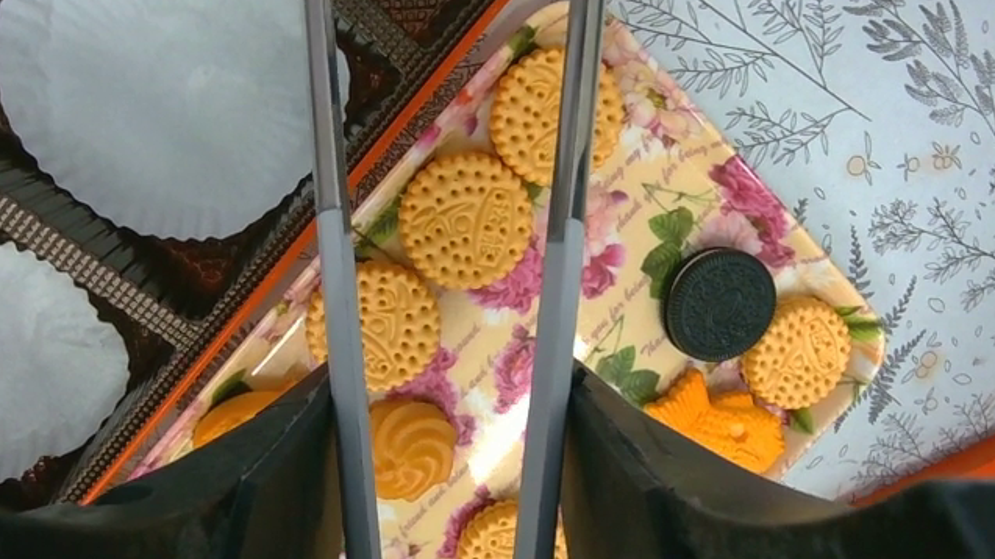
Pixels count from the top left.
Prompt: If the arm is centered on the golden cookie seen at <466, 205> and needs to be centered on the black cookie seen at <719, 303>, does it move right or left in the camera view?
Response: Right

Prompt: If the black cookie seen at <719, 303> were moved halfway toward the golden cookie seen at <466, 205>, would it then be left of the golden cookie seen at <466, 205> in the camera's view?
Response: No

